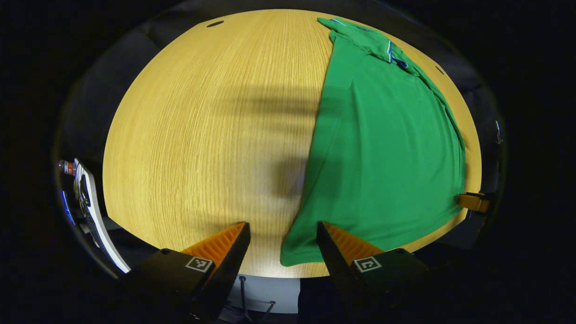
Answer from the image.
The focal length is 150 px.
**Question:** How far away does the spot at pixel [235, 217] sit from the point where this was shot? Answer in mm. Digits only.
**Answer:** 154

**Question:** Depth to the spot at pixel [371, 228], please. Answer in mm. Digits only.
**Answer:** 160

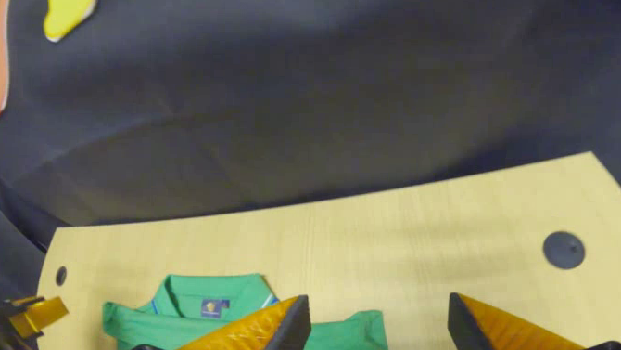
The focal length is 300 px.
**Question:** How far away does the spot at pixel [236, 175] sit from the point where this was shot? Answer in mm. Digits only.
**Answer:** 371

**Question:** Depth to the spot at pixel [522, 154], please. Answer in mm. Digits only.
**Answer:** 317

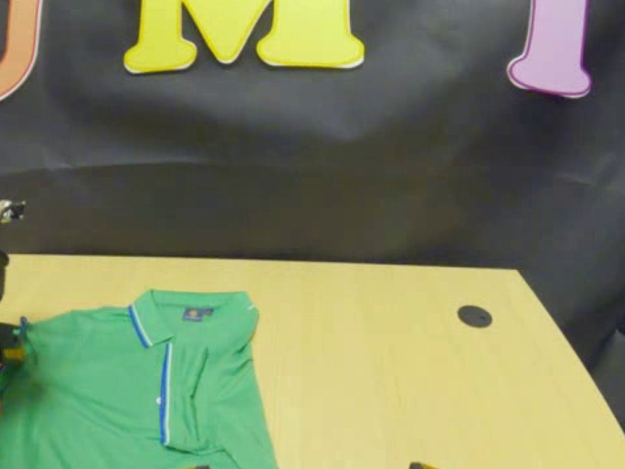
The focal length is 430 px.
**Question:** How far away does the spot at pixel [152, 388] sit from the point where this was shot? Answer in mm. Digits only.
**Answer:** 424

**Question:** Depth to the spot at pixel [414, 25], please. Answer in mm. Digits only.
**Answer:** 526

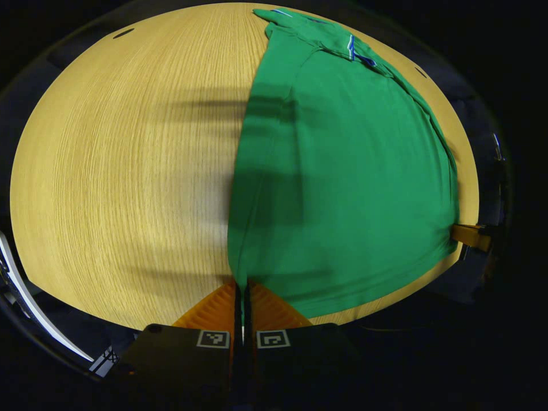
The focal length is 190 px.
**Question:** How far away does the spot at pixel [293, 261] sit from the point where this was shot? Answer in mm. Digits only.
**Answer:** 157

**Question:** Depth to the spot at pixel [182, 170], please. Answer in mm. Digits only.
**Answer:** 130

